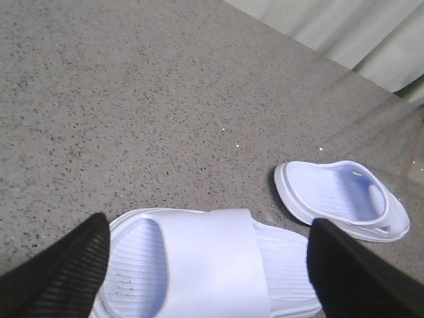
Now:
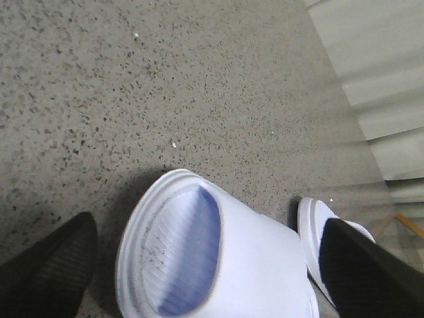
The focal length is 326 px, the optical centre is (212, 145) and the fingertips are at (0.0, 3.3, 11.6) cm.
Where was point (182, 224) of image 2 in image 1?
[143, 253]
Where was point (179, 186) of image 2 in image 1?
[122, 228]
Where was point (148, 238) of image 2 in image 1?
[106, 280]
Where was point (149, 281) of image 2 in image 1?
[120, 308]
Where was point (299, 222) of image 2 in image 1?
[278, 190]
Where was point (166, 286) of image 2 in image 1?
[142, 304]
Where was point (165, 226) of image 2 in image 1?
[123, 263]
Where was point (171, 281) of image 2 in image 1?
[146, 298]
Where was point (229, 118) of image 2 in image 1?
[169, 144]
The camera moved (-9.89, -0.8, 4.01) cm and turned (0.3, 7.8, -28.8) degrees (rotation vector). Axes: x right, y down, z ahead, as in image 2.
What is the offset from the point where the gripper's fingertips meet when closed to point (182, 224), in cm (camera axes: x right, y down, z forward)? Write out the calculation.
Match in image 1: (143, 253)
Lens distortion: small
With the camera's turn undone = (143, 253) rotated by (-0.3, -7.8, 28.8) degrees = (50, 200)
Disparity in x = 50 - 182 = -132 px
Pixels from centre = 50 - 212 = -162 px
Depth = (focal length * move right - pixels from centre * move ahead) / disparity = (326 * (-9.89) - (-162) * 4.01) / (-132) = (-3224.14 - (-649.62)) / (-132) = -2574.52 / (-132) = 19.5 cm
Right of the camera = (x - centre x) * depth / focal length = (182 - 212) * 19.5 / 326 = -1.8 cm
Down from the camera = (y - centre y) * depth / focal length = (224 - 145) * 19.5 / 326 = 4.7 cm
From the fingertips = (right, down, depth) - fingertips = (-1.8, 4.7, 19.5) - (0.0, 3.3, 11.6) = (-1.8, 1.4, 7.9) cm
Between the fingers? no
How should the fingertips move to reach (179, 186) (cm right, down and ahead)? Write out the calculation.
Match in image 1: (122, 228)
Lens distortion: small
With the camera's turn undone = (122, 228) rotated by (-0.3, -7.8, 28.8) degrees = (42, 166)
Disparity in x = 42 - 179 = -137 px
Pixels from centre = 42 - 212 = -170 px
Depth = (focal length * move right - pixels from centre * move ahead) / disparity = (326 * (-9.89) - (-170) * 4.01) / (-137) = (-3224.14 - (-681.7)) / (-137) = -2542.44 / (-137) = 18.6 cm
Right of the camera = (x - centre x) * depth / focal length = (179 - 212) * 18.6 / 326 = -1.9 cm
Down from the camera = (y - centre y) * depth / focal length = (186 - 145) * 18.6 / 326 = 2.3 cm
From the fingertips = (right, down, depth) - fingertips = (-1.9, 2.3, 18.6) - (0.0, 3.3, 11.6) = (-1.9, -1.0, 7.0) cm
Between the fingers? no
